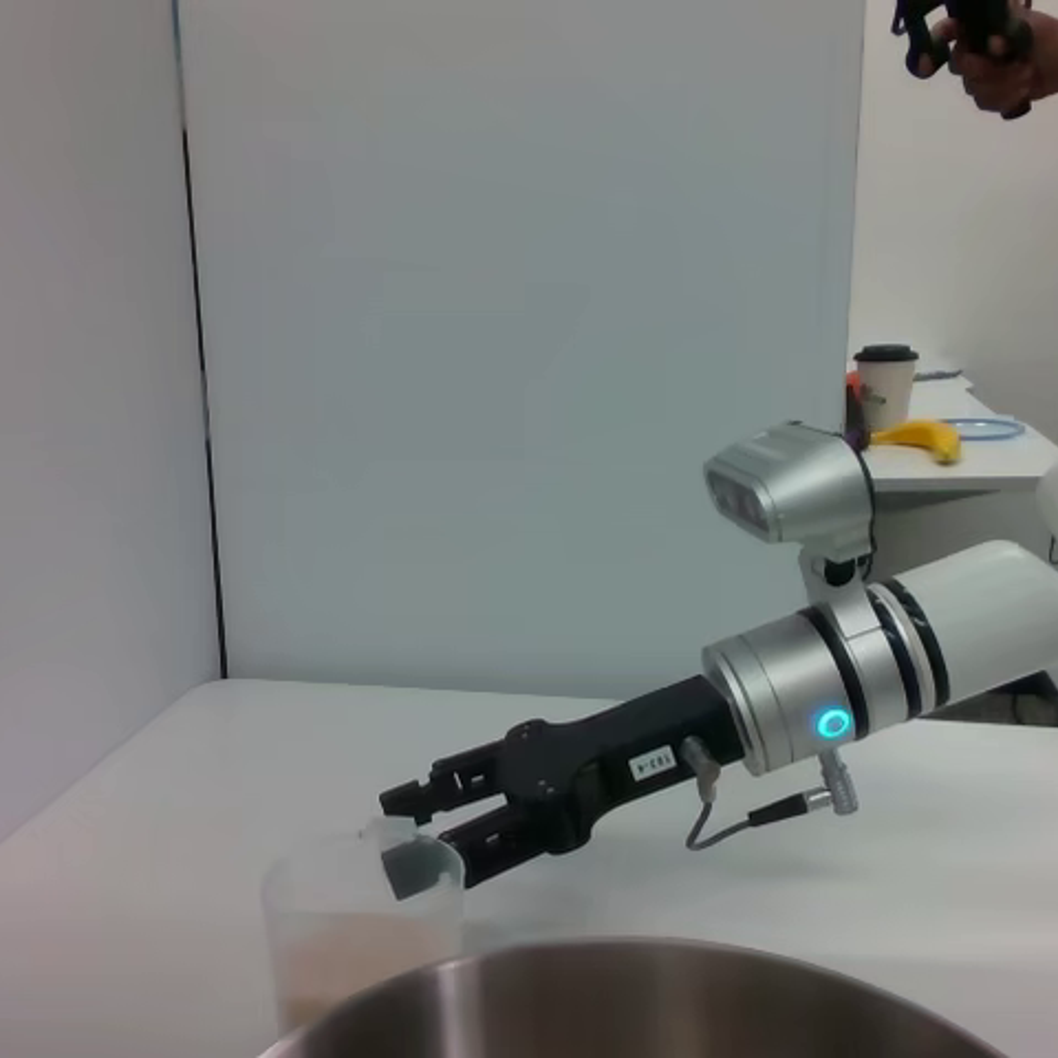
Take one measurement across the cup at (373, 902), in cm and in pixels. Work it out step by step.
True size ≈ 7.4 cm
Opposite edges: (269, 951), (461, 862)
Size in the image = √((461 - 269)² + (951 - 862)²) = 212 px
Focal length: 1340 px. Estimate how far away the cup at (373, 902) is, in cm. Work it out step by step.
Depth = focal length × true size / size in the image = 1340 × 7.4 / 212 = 46.8 cm
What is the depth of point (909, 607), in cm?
53.3
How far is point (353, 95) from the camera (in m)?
0.809
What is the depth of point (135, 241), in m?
0.782
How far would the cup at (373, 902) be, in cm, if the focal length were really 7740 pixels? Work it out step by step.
Depth = focal length × true size / size in the image = 7740 × 7.4 / 212 = 270.2 cm
